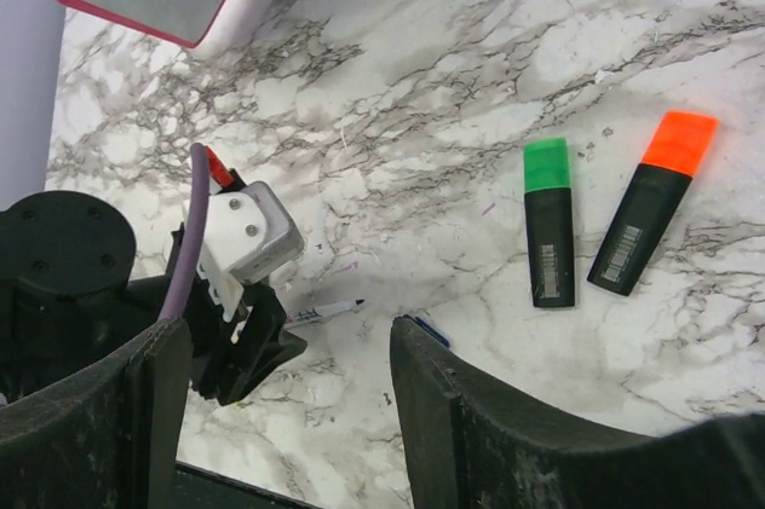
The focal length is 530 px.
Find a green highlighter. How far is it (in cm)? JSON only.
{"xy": [547, 177], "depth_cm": 32.4}
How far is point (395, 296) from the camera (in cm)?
39.6
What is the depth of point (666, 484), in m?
0.039
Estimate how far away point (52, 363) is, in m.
0.254
